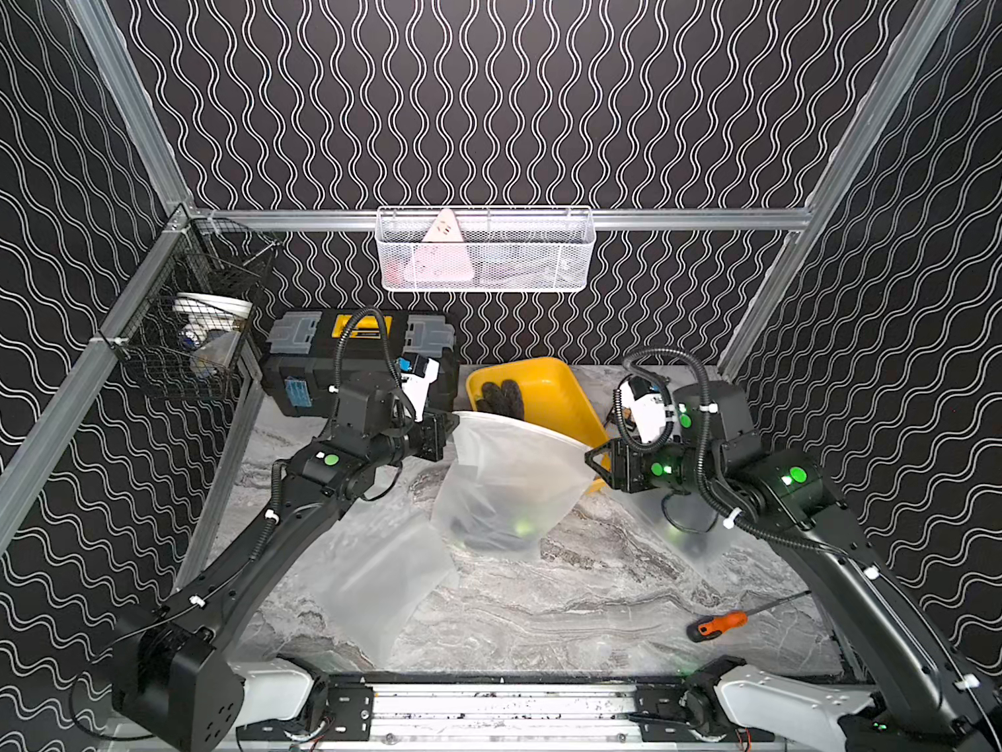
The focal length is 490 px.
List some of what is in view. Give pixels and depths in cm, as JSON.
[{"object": "white wire basket", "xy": [426, 248], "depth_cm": 91.7}, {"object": "black wire basket", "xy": [190, 323], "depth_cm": 88.2}, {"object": "pink triangular card", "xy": [441, 256], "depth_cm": 88.0}]
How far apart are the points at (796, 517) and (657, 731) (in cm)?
49.0
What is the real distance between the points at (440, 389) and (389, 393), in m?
0.43
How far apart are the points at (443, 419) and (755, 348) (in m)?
0.88
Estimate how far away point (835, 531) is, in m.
0.44
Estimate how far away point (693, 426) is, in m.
0.52
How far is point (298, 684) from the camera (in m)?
0.62
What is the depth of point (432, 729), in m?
0.75
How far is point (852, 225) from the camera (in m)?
0.87
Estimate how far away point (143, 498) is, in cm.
83.4
